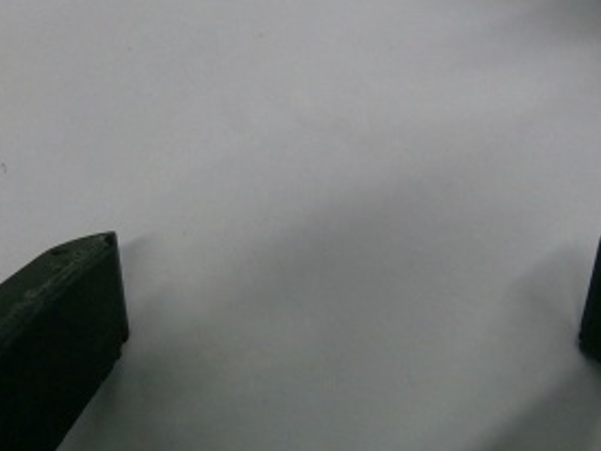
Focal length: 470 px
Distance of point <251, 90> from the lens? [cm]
13.2 cm.
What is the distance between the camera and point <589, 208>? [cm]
I'd say 11.2 cm.
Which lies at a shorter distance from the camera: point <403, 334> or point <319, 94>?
Point <403, 334>.
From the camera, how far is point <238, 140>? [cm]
12.5 cm or so.
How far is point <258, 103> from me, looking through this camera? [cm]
I'd say 13.0 cm.
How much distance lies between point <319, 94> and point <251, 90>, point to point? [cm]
About 1.9 cm.
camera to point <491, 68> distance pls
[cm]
13.1 cm from the camera.
